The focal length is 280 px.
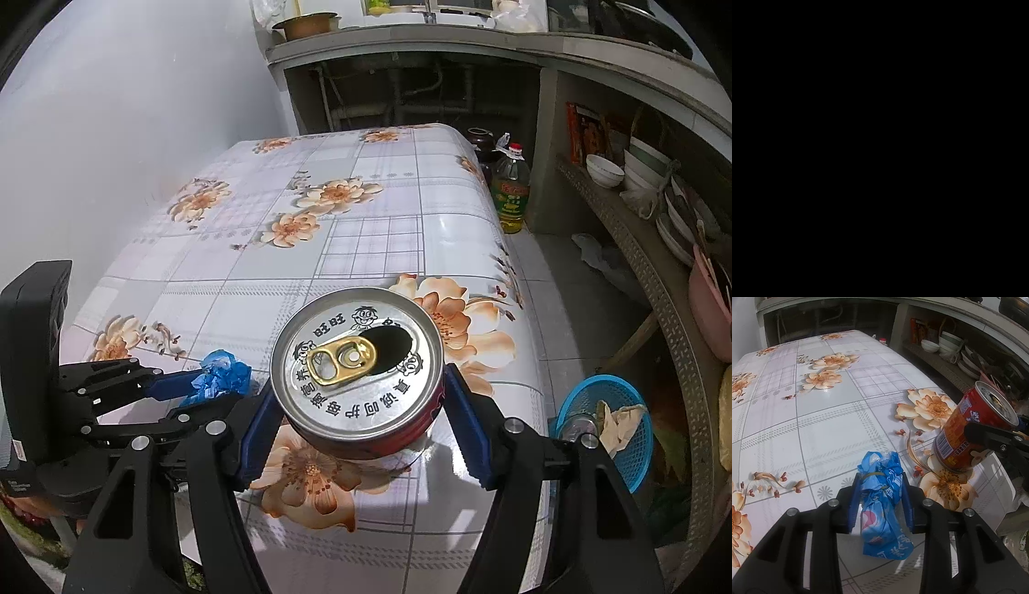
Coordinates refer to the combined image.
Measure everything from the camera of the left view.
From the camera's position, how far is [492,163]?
3.089ft

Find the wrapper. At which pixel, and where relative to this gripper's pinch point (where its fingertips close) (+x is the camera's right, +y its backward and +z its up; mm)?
[221, 376], offset (-93, -34, -12)

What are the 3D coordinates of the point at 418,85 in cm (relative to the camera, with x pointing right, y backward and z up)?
(26.5, -100.3, 101.5)

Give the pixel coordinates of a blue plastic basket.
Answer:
[608,424]

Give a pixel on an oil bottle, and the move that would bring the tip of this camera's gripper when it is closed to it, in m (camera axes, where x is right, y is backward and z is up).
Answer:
[511,192], offset (0.528, -0.719, 0.430)

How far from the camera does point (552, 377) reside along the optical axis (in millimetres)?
599

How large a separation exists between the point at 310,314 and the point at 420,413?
0.191 feet

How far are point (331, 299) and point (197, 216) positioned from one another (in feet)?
1.32

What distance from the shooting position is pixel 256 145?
601mm

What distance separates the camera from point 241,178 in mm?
464

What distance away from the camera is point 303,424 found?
0.09 m

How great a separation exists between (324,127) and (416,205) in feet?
4.28

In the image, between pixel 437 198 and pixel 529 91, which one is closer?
pixel 437 198

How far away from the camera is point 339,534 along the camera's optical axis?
11.8 cm

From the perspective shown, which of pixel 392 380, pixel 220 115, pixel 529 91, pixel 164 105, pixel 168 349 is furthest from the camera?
pixel 529 91

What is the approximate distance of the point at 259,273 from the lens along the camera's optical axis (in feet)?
0.89

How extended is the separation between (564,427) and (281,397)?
1.469ft

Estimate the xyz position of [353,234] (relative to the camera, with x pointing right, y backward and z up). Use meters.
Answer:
(-0.009, -0.288, 0.071)

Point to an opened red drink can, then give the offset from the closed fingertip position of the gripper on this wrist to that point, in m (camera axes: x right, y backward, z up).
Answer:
(360, 366), offset (-0.002, 0.033, 0.015)

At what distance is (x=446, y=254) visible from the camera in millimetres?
249

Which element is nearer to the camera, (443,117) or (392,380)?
(392,380)
